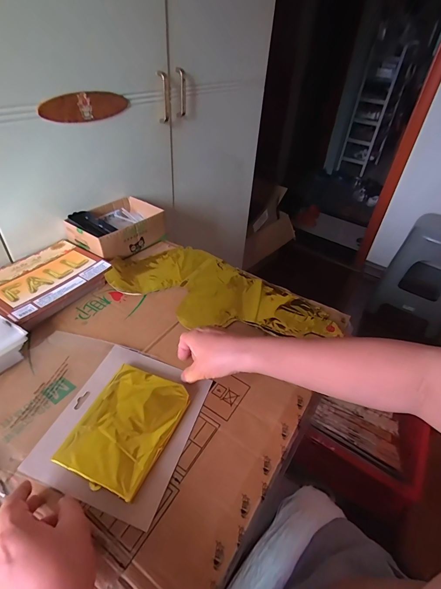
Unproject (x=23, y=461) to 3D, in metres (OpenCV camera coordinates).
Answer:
(-0.227, 0.192, 0.359)

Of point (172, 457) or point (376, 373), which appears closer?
point (376, 373)

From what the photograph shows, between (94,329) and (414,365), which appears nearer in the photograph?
(414,365)

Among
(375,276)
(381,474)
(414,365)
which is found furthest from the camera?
(375,276)

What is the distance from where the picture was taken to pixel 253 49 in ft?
3.15

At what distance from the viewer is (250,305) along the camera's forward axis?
1.905 ft

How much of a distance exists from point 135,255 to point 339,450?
2.006ft

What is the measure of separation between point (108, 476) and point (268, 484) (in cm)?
18.2

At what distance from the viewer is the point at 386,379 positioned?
34.1 centimetres

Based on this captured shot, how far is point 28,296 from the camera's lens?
542mm

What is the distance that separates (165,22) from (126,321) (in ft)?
2.09

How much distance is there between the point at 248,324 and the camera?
555 mm

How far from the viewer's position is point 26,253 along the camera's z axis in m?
0.65

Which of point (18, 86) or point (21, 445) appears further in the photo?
point (18, 86)

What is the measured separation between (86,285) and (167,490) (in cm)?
38.3

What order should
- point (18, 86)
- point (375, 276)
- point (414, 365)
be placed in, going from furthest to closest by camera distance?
point (375, 276), point (18, 86), point (414, 365)

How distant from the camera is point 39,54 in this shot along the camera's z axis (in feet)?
2.48

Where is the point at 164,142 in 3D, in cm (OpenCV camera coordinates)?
(-14.8, -40.5, 82.9)

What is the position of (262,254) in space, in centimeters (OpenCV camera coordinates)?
(27.1, -26.0, 201.3)

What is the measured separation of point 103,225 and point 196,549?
0.60 m

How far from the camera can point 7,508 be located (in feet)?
0.88

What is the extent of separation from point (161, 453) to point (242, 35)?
1.13 meters

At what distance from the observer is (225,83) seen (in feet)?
3.46
